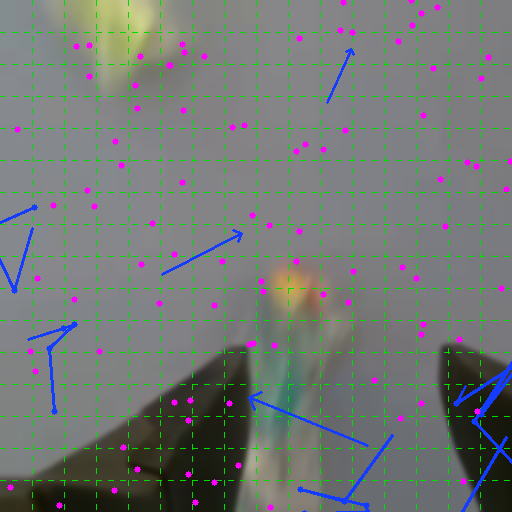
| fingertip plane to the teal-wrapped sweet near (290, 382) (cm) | 2.8 |
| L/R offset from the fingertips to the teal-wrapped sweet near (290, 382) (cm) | left 1.2 |
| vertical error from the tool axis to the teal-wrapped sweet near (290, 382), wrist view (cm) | down 1.9 |
